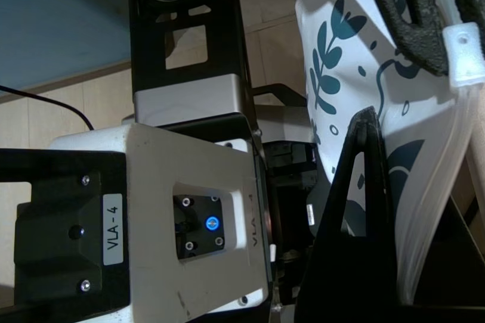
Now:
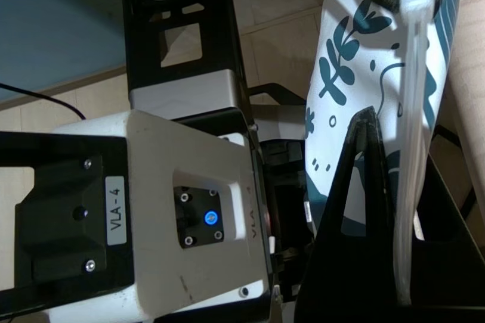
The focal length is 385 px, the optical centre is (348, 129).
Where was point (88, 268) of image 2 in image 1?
[83, 288]
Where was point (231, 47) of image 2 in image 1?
[236, 50]
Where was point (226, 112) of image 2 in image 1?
[230, 118]
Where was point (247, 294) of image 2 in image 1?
[246, 302]
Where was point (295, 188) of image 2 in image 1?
[298, 189]
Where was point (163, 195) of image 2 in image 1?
[162, 209]
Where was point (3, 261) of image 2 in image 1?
[8, 251]
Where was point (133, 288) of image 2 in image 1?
[129, 309]
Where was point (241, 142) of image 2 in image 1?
[244, 148]
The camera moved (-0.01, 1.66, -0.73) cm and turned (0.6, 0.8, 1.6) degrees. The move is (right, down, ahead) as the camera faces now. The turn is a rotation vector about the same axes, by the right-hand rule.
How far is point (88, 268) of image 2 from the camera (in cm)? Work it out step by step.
Match in image 1: (83, 288)
Lens distortion: small
Corrected for the turn = (83, 288) rotated by (-0.6, -0.8, -1.6) degrees = (78, 302)
Parallax in y = 302 - 268 = 34 px
Pixels from centre = 302 - 129 = 173 px
Depth = (focal length * move down - pixels from centre * move ahead) / parallax = (385 * 1.66 - 173 * (-0.73)) / 34 = (639.1 - (-126.29)) / 34 = 765.39 / 34 = 22.5 cm
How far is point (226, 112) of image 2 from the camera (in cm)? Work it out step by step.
Match in image 1: (230, 118)
Lens distortion: small
Corrected for the turn = (230, 118) rotated by (-0.6, -0.8, -1.6) degrees = (224, 125)
Parallax in y = 125 - 112 = 13 px
Pixels from centre = 125 - 129 = -4 px
Depth = (focal length * move down - pixels from centre * move ahead) / parallax = (385 * 1.66 - (-4) * (-0.73)) / 13 = (639.1 - 2.92) / 13 = 636.18 / 13 = 48.9 cm
